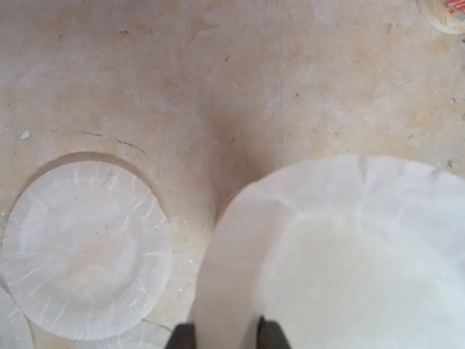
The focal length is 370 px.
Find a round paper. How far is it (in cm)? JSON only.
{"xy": [86, 242], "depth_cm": 26.5}
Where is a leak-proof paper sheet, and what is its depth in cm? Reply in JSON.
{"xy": [404, 280], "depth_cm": 10.2}
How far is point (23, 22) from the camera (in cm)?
26.5
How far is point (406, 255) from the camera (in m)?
0.101
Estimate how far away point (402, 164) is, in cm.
9.7
